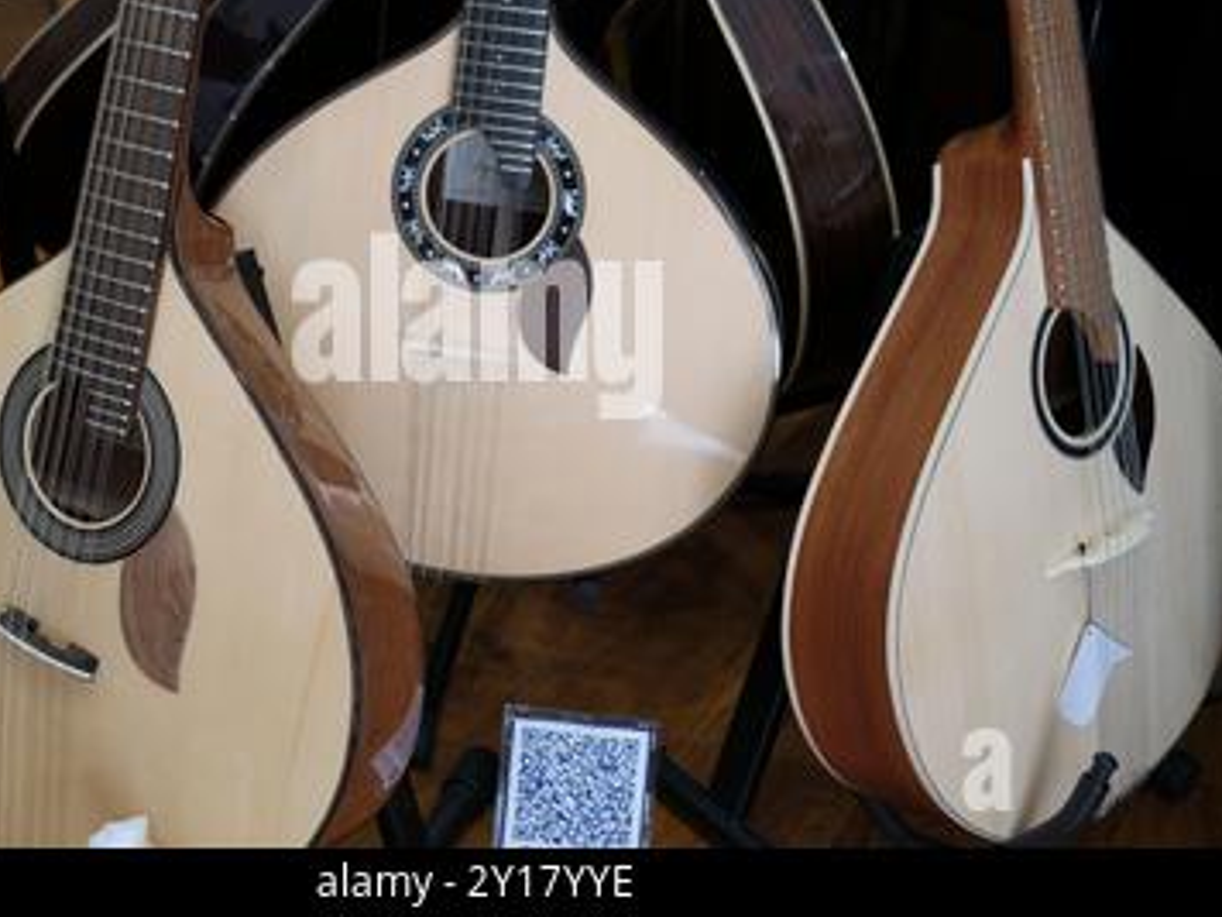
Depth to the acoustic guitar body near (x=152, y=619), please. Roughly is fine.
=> 1.47 meters.
